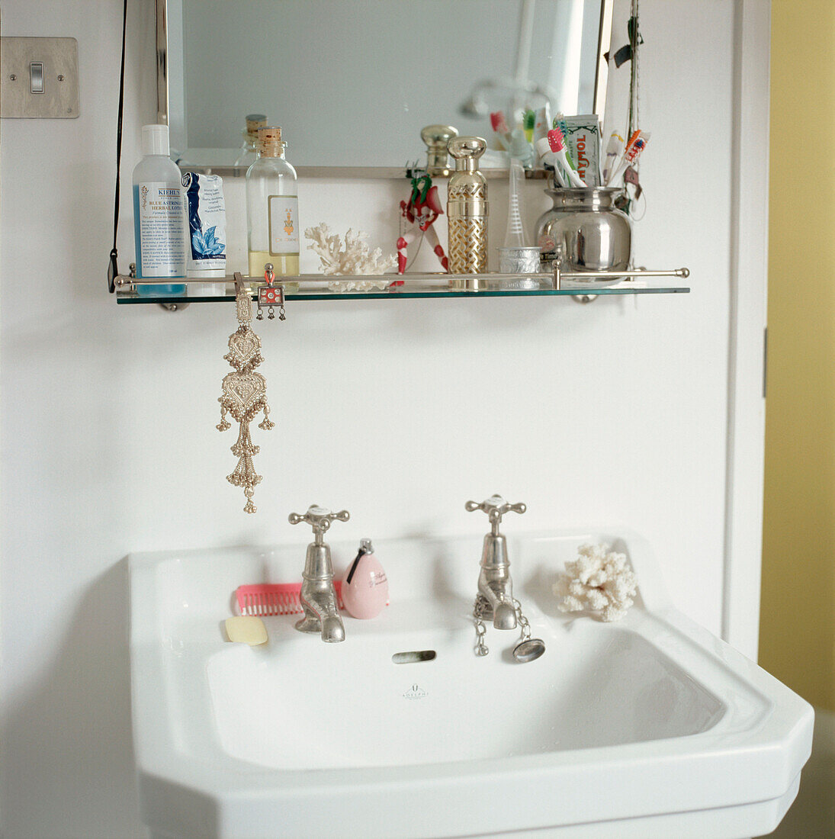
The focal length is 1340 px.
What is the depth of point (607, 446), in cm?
159.2
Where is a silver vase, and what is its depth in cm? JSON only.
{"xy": [585, 233], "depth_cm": 143.9}
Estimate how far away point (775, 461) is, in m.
1.839
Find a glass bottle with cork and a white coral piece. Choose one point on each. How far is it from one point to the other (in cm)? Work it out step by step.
Glass bottle with cork: at (272, 208), depth ≈ 138.5 cm
White coral piece: at (348, 258), depth ≈ 138.6 cm
Difference across the image ≈ 9.5 cm
Depth difference = 138.6 - 138.5 = 0.1 cm
Total distance = sqrt(difference across the image^2 + depth difference^2) = sqrt(9.5^2 + 0.1^2) = 9.5 cm
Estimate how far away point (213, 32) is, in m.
1.426
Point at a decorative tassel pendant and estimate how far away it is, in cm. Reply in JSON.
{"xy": [244, 396], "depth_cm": 137.0}
